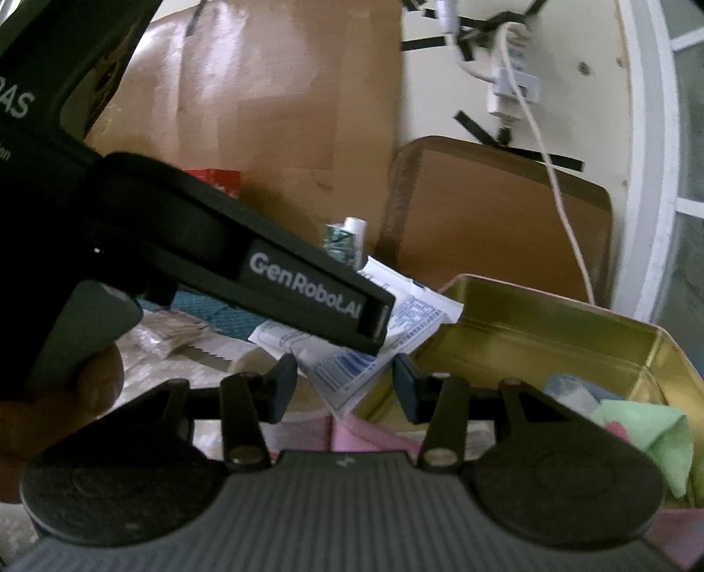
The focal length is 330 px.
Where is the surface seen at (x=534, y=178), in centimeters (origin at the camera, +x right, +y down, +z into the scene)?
(26.1, -14.8, 38.5)

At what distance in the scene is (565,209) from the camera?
1.245 feet

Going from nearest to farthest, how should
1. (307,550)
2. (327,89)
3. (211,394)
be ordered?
(307,550) → (211,394) → (327,89)

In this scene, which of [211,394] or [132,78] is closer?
[211,394]

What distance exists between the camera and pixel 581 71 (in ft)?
1.10

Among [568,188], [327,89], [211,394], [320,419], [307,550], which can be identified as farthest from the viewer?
[327,89]

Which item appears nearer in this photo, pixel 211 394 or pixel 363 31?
pixel 211 394

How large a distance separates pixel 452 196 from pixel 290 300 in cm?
40.5

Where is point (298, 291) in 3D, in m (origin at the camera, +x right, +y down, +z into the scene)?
(-0.011, 0.002, 0.077)

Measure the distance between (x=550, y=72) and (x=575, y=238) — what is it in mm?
266

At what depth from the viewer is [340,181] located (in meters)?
0.47

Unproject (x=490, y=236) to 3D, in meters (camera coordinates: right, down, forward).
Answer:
(0.199, -0.067, 0.421)

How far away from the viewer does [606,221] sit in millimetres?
367

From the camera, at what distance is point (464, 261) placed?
44.0 centimetres

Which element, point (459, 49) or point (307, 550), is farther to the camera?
point (459, 49)

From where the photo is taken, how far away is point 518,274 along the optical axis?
419 mm

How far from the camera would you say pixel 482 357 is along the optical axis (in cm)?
32.8

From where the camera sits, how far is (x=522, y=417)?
6.5 cm

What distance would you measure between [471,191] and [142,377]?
45.5 centimetres

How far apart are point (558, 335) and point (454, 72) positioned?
1.302 feet

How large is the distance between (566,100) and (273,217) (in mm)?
512

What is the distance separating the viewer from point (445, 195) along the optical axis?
0.43 meters

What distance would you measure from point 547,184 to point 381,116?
25.6 cm
